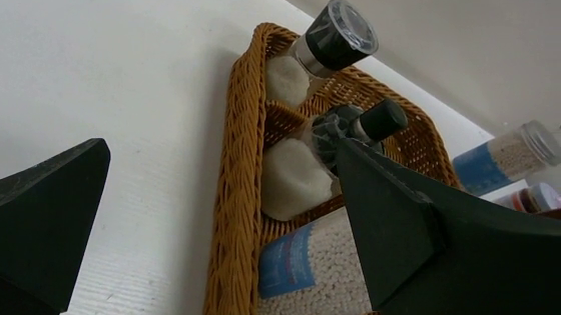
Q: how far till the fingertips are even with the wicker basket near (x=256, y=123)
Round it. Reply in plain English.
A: Only counting the approach direction, the wicker basket near (x=256, y=123) is forward of the fingertip plane by 12 centimeters.
